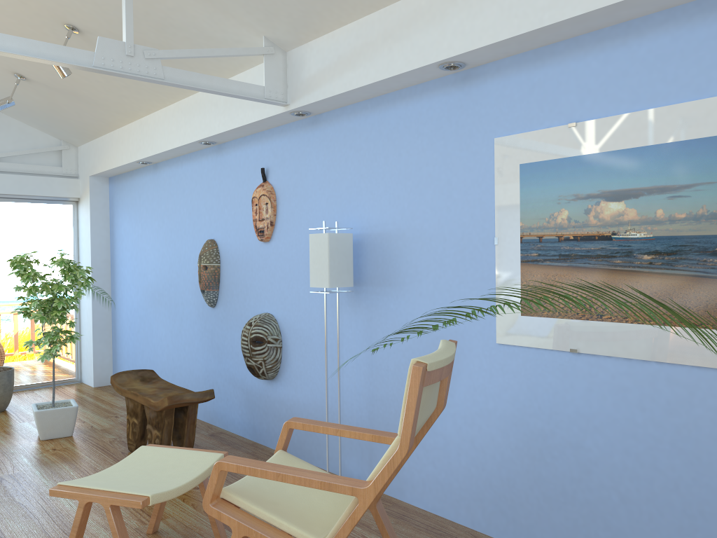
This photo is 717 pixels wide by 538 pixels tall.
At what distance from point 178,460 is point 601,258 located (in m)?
2.03

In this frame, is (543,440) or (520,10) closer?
(520,10)

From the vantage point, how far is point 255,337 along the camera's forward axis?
4145 millimetres

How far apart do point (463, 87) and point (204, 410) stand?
3.38 metres

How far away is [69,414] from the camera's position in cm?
463

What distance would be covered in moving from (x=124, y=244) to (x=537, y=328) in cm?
481

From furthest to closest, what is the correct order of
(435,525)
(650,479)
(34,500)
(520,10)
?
1. (34,500)
2. (435,525)
3. (520,10)
4. (650,479)

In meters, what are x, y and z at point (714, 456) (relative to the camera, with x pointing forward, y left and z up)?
(2.17, -1.24, -0.65)

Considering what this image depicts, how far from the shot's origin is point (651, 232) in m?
2.31

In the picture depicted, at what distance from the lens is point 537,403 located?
270 centimetres

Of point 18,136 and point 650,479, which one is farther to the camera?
point 18,136

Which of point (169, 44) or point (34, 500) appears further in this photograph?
point (169, 44)

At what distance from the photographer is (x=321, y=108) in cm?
369

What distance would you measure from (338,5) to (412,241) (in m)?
1.26

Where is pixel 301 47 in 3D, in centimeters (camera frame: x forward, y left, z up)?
(361, 33, 129)

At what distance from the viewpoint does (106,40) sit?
9.93 ft

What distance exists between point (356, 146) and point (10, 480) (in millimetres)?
2883

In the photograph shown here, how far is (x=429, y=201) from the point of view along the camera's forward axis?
315 centimetres

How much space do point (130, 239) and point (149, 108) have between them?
5.12ft

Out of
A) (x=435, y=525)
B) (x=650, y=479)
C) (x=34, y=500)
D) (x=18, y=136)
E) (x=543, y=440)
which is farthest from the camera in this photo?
(x=18, y=136)

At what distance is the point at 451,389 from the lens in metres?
3.07

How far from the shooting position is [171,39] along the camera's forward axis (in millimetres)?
3945

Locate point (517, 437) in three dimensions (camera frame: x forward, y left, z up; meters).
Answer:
(2.78, -0.71, -0.75)
